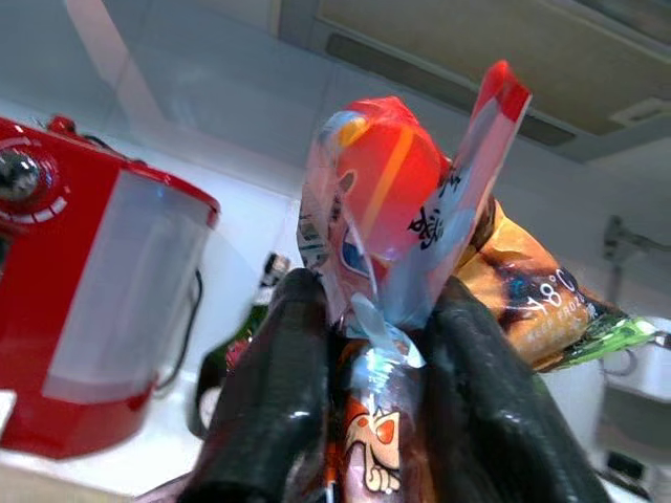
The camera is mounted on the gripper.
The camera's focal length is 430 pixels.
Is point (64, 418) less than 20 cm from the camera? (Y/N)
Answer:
N
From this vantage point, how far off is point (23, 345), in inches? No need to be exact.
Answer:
15 in
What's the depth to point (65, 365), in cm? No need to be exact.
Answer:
38 cm
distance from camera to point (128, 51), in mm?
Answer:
623 mm
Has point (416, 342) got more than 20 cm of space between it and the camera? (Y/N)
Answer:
N
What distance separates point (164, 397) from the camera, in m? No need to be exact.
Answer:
0.55 m
